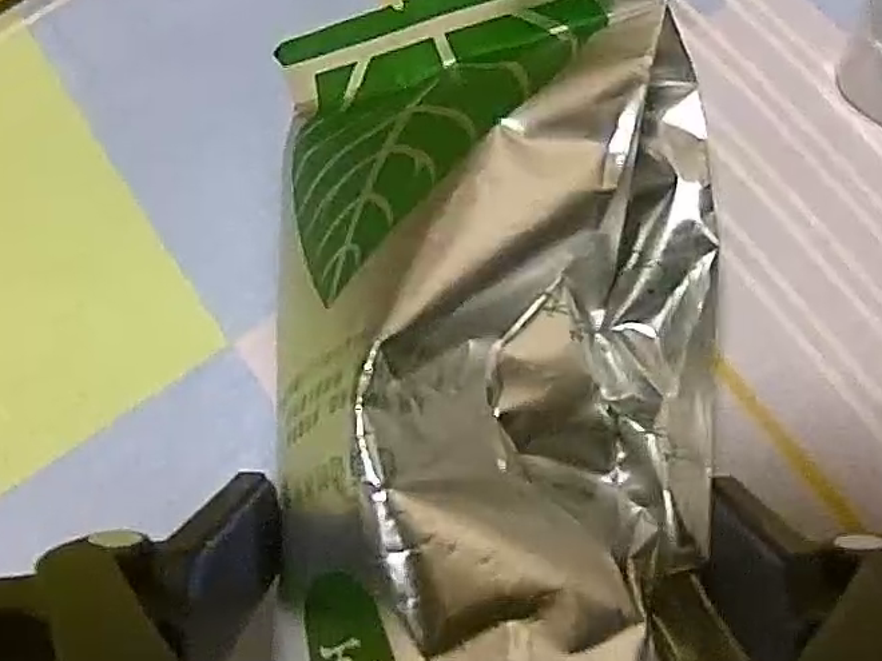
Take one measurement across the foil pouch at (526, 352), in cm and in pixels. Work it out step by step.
Real span ≈ 6.2 cm
Edges: (278, 357), (712, 349)
Span in the image = sqrt((712 - 278)^2 + (357 - 349)^2) = 434 px
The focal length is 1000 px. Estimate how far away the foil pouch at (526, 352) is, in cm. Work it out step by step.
Depth = focal length * real span / span in the image = 1000 * 6.2 / 434 = 14.3 cm
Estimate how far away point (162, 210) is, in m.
0.197
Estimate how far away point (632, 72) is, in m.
0.146
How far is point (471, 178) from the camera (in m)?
0.138
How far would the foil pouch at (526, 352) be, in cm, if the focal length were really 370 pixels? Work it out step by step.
Depth = focal length * real span / span in the image = 370 * 6.2 / 434 = 5.3 cm
